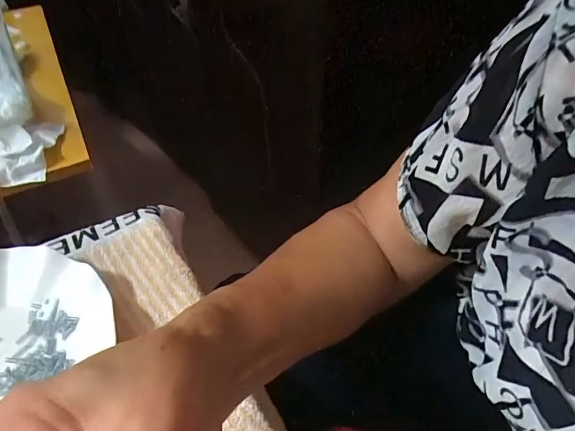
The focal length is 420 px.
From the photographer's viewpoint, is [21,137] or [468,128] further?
[21,137]

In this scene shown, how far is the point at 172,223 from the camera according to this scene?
40.9 cm

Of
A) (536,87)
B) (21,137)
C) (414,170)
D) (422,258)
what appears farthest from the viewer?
(21,137)

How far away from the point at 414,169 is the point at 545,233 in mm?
79

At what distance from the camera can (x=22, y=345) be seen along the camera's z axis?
0.950ft

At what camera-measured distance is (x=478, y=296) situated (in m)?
0.27

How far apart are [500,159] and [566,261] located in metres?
0.06

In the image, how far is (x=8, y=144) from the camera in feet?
1.47

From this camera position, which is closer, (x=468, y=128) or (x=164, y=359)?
(x=164, y=359)

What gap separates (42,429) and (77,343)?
0.17 metres

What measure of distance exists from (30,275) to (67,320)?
0.06m

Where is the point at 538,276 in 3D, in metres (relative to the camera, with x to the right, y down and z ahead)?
(0.129, 0.032, 0.232)

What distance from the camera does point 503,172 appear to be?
0.769 ft

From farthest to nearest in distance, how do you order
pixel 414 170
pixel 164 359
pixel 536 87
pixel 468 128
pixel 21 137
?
1. pixel 21 137
2. pixel 414 170
3. pixel 468 128
4. pixel 536 87
5. pixel 164 359

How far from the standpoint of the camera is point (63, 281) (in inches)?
12.41

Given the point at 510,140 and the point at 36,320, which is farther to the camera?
the point at 36,320

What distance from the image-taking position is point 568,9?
197mm

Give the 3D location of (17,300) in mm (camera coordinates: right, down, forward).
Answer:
(-212, 67, 314)

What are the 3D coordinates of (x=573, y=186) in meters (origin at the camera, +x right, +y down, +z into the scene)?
(0.132, -0.013, 0.209)

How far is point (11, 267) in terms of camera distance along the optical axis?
0.32m

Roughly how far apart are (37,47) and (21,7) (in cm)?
12.7

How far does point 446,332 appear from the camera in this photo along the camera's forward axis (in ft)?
1.40

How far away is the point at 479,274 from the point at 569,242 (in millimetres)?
56
